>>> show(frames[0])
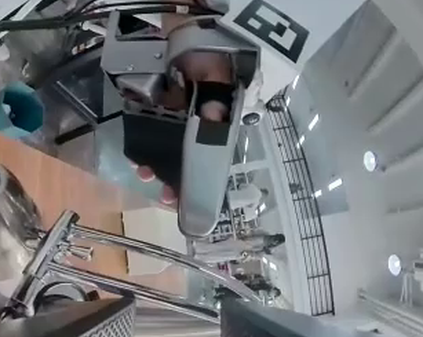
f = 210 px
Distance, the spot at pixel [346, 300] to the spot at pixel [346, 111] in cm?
632 cm

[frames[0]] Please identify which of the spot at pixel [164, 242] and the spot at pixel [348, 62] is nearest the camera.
the spot at pixel [164, 242]

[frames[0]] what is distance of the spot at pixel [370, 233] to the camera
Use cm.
580 cm

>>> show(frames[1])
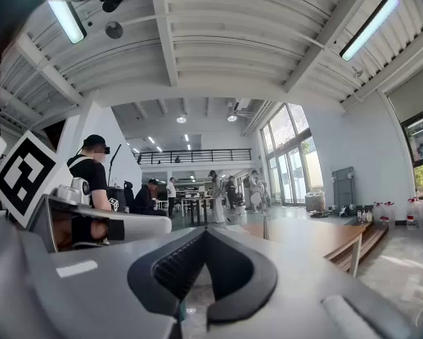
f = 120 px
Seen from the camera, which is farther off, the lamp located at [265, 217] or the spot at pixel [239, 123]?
the spot at pixel [239, 123]

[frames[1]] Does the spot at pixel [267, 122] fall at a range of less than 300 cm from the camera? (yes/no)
no

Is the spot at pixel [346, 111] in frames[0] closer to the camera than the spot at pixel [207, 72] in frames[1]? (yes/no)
no

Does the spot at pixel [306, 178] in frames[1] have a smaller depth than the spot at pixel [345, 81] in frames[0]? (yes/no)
yes

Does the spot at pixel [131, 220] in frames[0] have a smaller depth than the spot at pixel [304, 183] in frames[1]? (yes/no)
yes

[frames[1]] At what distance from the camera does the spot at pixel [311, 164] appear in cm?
384 cm

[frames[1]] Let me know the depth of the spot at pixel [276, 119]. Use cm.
568 cm

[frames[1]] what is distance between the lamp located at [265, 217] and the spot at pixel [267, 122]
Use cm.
703 cm

